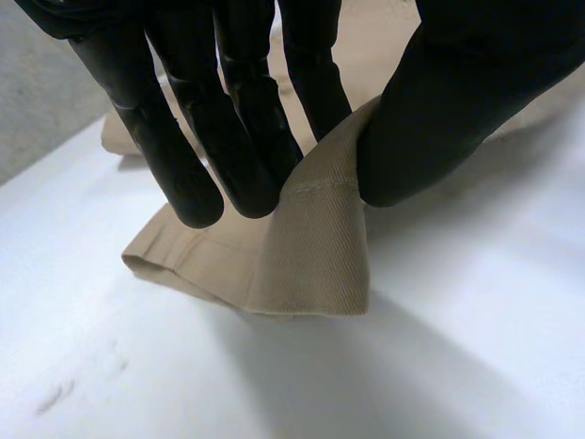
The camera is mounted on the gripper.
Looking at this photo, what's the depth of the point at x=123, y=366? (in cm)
Looks like 23.0 cm.
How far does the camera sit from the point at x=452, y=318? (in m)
Roughly 0.178 m.
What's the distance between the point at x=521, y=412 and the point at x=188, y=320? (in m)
0.184 m or so.
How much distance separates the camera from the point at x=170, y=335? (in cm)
I'd estimate 23.4 cm.
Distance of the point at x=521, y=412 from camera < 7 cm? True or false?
False.
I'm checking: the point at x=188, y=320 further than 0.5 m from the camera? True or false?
False.
